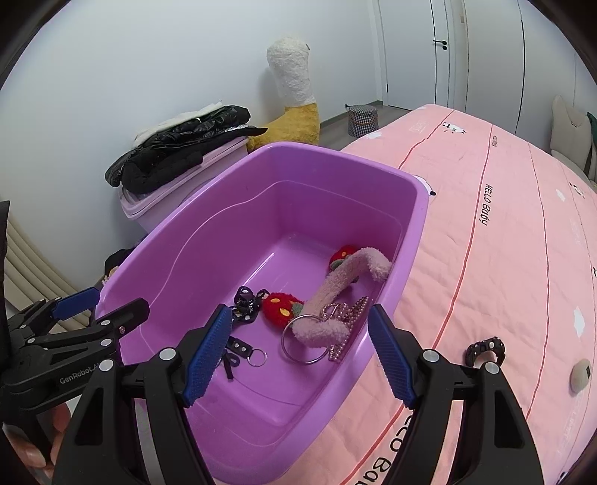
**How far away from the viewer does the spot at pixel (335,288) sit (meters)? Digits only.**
0.342

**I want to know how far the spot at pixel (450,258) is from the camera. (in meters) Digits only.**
0.369

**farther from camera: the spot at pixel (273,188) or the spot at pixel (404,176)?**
spot at pixel (273,188)

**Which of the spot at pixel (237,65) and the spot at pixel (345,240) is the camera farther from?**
spot at pixel (237,65)

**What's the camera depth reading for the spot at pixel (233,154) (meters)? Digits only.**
0.978

